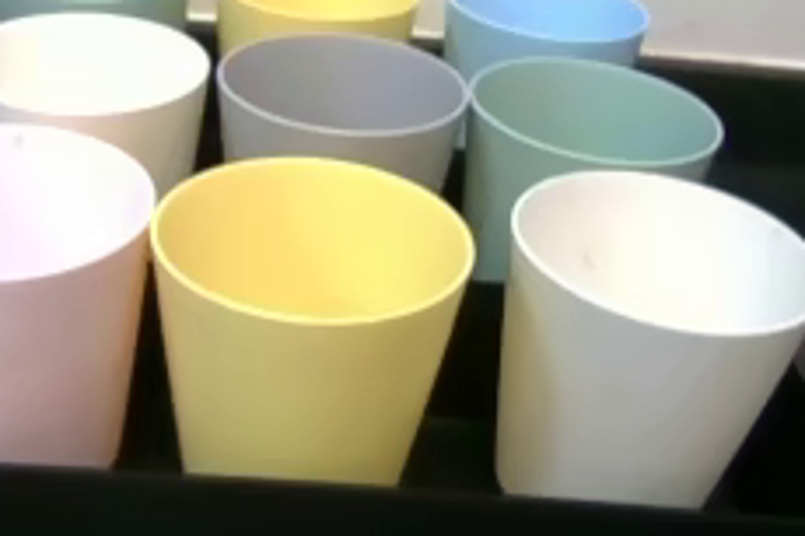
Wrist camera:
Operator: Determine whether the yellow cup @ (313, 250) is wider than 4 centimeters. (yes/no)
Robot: yes
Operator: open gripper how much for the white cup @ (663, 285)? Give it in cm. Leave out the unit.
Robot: 6.6
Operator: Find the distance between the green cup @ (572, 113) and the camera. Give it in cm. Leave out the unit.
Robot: 36.7
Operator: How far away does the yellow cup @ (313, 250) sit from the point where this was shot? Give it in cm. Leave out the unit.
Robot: 29.8
